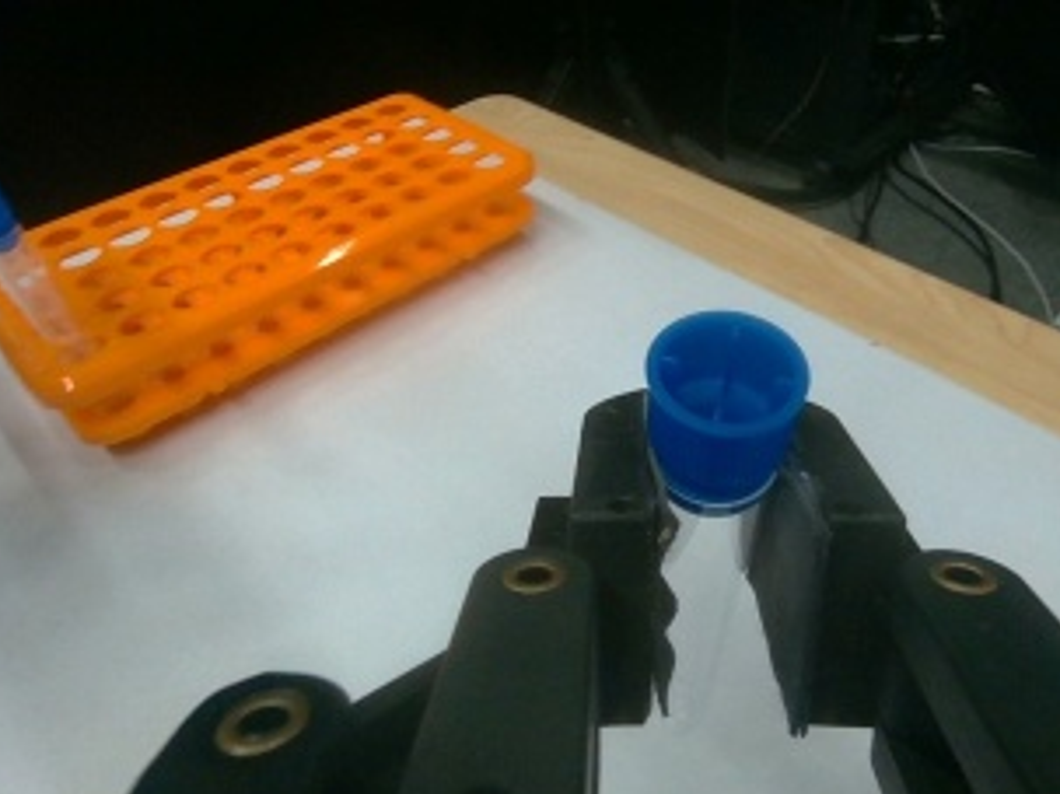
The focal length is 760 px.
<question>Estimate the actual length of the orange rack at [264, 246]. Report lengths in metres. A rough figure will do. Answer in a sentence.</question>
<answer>I'd say 0.24 m.</answer>
